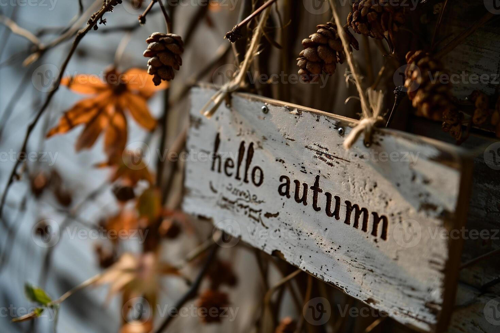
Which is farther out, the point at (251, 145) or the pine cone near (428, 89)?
the point at (251, 145)
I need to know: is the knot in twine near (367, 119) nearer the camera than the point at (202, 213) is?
yes
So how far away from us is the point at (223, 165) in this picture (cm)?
31.0 centimeters
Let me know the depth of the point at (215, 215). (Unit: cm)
31.8 centimeters
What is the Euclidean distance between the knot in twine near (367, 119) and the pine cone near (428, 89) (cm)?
3.0 centimeters
